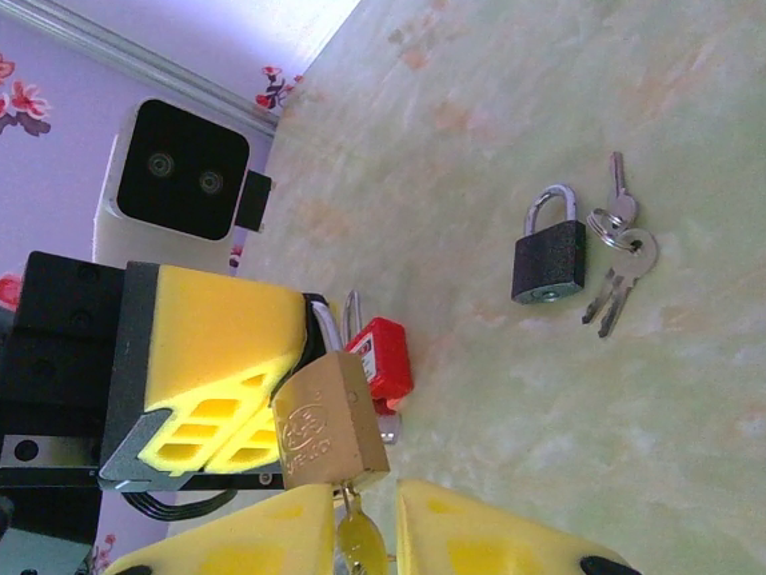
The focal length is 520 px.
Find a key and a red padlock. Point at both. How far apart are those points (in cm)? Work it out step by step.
Key: at (631, 263), depth ≈ 18.8 cm
Red padlock: at (382, 342), depth ≈ 29.0 cm
Offset in the image plane ≈ 9.3 cm
Depth offset = 29.0 − 18.8 = 10.2 cm
Distance = √(offset in the image plane² + depth offset²) = √(9.3² + 10.2²) = 13.8 cm
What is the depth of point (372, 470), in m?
0.088
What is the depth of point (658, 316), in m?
0.174
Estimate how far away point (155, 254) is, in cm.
18.4
